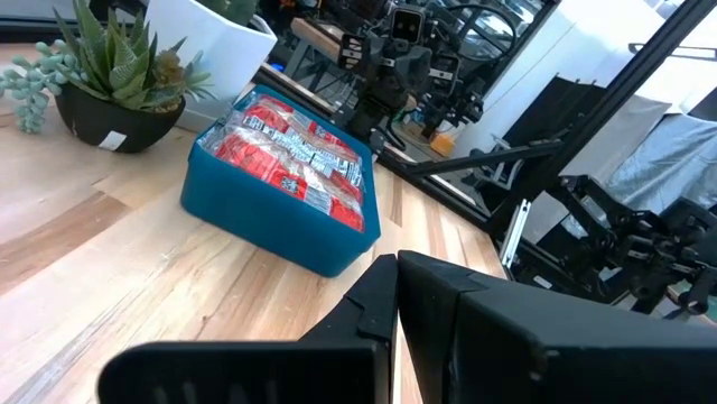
Depth of the tray seen at <269, 219> from the viewer? Tell me briefly. Answer: Relative to the camera, the tray seen at <269, 219> sits at a depth of 32.2 cm.
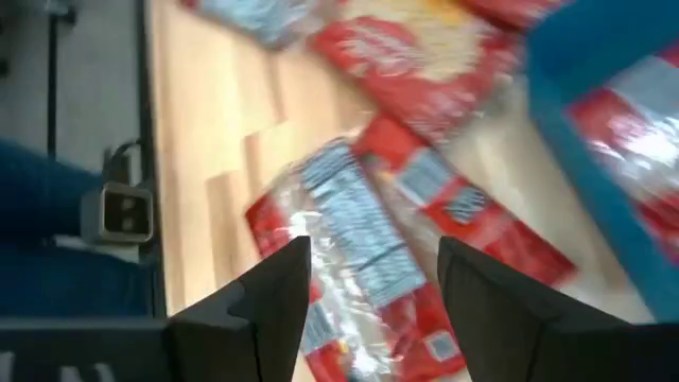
Depth of point <309, 145> from the viewer? Tell me briefly. Answer: Relative to the camera, point <309, 145> sits at a depth of 29.3 cm.
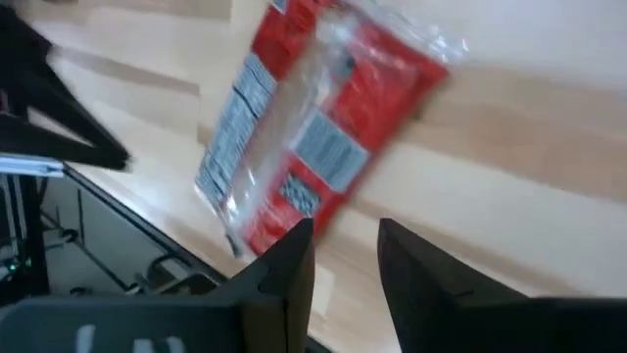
Depth of point <448, 51> from the viewer? Tell me briefly. Answer: Relative to the camera, point <448, 51> sits at a depth of 15.4 cm.
